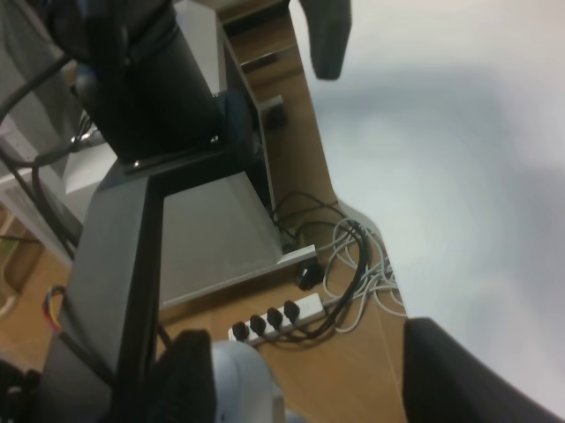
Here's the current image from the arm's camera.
Of pixel 349,186 and pixel 261,298, the lower depth value goes to pixel 349,186.
Between pixel 303,117 and pixel 162,70, the greater distance from the camera belongs to pixel 303,117.
The scene depth at pixel 455,244 is 33.3 centimeters.
Pixel 94,322 appears at a camera distance of 32.7 centimeters.
The real-world distance between pixel 303,117 and pixel 349,186 is approximately 125.2 centimeters.
The distance from pixel 162,70 to pixel 261,298 is 83.8 centimeters.
